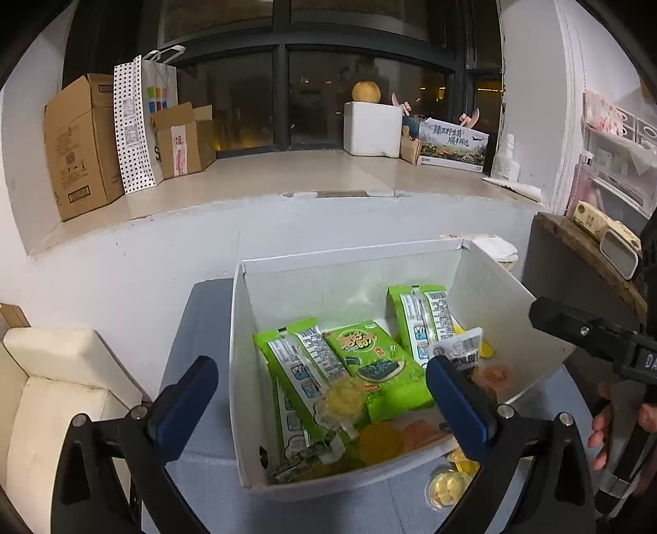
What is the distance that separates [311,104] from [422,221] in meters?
0.637

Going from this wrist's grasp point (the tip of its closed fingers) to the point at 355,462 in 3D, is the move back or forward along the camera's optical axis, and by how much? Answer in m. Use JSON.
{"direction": "forward", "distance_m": 0.042}

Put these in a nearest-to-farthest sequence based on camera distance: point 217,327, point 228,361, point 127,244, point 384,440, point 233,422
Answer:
point 233,422 → point 384,440 → point 228,361 → point 217,327 → point 127,244

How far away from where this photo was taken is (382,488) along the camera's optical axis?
16.8 centimetres

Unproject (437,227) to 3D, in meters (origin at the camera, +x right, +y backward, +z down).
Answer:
(0.230, -0.468, -0.114)

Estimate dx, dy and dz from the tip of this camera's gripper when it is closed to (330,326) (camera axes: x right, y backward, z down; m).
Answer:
(0.009, -0.187, 0.019)

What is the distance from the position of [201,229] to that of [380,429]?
0.389 m

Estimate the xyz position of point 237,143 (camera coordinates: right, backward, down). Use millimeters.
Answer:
(-315, -774, -510)

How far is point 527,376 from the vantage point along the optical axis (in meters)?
0.196

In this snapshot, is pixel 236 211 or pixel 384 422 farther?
pixel 236 211

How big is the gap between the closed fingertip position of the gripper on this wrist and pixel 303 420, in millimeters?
111

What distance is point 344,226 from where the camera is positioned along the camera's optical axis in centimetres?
43.5

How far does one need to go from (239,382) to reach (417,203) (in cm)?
42.4

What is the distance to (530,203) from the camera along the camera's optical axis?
1.613ft

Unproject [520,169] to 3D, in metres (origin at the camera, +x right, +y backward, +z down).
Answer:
(0.627, -0.563, -0.365)

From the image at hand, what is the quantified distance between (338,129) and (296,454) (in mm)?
960

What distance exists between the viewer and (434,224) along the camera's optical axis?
462 millimetres

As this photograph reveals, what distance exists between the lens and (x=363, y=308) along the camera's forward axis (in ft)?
1.025

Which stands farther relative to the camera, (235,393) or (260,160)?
(260,160)

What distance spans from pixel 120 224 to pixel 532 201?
0.998 meters

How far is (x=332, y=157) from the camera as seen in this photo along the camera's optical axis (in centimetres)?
67.4

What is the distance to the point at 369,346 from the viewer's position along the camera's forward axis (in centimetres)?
27.0

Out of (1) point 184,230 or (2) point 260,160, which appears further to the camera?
(2) point 260,160

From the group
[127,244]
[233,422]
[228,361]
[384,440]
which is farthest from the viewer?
[127,244]

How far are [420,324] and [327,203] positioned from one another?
24.7 centimetres

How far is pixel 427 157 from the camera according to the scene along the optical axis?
0.665 m

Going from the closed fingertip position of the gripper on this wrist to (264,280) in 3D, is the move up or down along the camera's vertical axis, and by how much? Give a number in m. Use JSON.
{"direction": "up", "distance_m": 0.039}
